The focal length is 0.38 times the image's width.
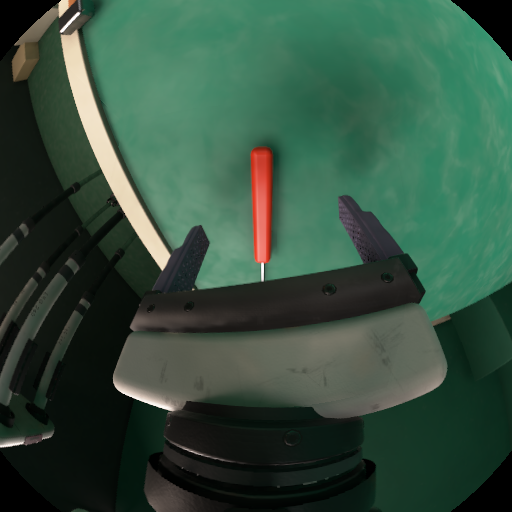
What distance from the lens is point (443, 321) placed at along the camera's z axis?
1010 mm

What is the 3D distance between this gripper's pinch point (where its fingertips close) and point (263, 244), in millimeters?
44

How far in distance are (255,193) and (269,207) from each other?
0.70 inches

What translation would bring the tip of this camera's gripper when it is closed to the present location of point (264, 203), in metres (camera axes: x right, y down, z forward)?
(-0.003, -0.017, 0.012)

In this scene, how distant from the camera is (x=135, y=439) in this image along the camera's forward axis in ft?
2.95

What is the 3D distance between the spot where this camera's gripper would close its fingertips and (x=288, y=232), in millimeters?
54

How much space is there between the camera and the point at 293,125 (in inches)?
5.10

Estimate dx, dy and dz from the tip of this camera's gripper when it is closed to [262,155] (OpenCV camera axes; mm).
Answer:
(-6, -49, -15)

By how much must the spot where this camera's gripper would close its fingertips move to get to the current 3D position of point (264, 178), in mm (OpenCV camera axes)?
(-4, -34, -3)

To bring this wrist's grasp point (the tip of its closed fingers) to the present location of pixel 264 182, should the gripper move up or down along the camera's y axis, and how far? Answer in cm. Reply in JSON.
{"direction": "up", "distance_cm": 3.1}

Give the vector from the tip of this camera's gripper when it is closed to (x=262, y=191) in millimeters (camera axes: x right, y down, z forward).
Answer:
(-5, -25, 5)

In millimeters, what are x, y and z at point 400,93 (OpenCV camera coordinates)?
(126, -141, 91)

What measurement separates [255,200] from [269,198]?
0.01 meters

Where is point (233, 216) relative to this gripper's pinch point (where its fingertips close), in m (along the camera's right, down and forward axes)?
(-0.033, -0.011, 0.040)

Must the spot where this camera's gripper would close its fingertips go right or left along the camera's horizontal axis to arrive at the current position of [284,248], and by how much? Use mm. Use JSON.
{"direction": "right", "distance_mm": 21}

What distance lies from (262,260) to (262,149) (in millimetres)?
112

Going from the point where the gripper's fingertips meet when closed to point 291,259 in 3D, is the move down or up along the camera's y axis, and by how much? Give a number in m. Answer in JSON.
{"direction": "down", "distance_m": 0.032}

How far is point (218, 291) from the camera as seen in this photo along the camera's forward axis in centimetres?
7.1

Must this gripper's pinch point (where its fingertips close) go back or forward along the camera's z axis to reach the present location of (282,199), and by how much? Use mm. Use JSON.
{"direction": "forward", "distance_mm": 25}

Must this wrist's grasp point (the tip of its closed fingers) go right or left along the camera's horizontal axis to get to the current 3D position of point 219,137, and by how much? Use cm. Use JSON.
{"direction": "left", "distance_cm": 4.1}
